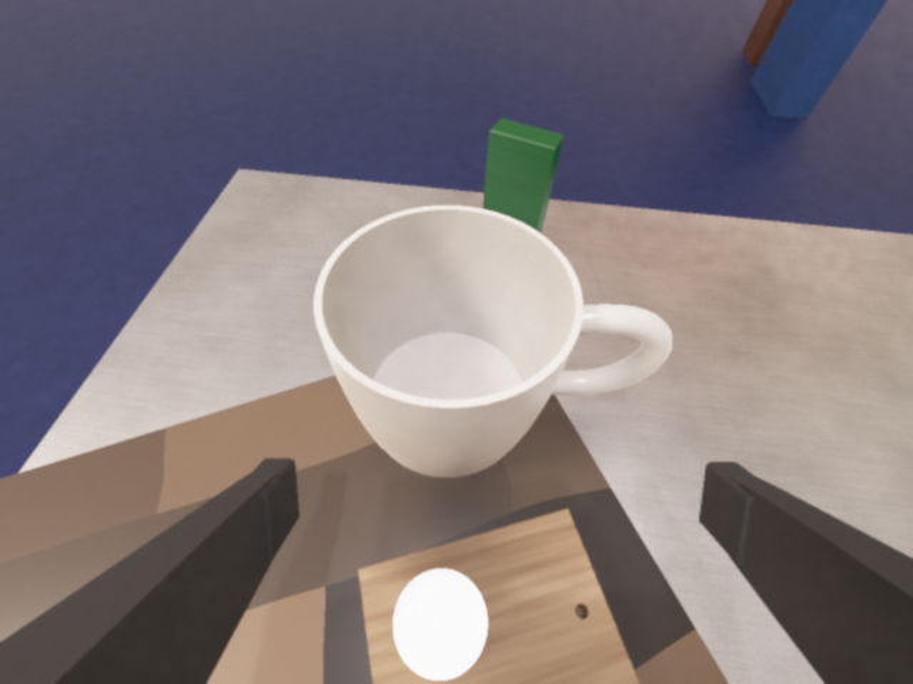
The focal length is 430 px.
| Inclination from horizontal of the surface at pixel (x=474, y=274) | 87 degrees |
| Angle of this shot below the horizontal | 54 degrees |
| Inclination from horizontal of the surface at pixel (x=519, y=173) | 90 degrees |
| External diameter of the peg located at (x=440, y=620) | 27 millimeters |
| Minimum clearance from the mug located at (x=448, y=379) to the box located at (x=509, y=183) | 75 millimeters |
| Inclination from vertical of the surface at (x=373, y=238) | 1 degree |
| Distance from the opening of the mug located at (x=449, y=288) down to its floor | 67 millimeters |
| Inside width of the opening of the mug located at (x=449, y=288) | 78 millimeters |
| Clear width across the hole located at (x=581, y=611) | 4 millimeters |
